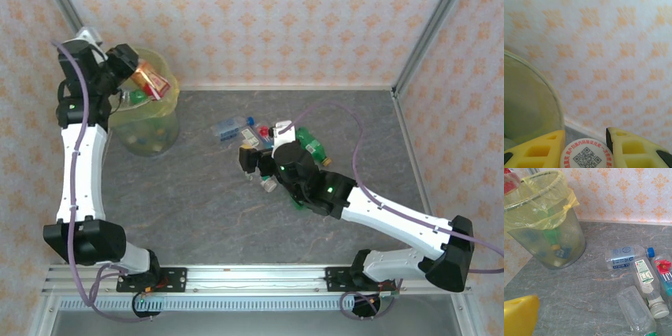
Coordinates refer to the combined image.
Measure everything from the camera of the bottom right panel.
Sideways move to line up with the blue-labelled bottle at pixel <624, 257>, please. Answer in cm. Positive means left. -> -5.3
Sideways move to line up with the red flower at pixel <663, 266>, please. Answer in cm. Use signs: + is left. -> -15.3
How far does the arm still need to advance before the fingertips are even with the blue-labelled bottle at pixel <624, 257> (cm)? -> 30.9
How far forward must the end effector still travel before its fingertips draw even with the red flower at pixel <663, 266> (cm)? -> 25.2
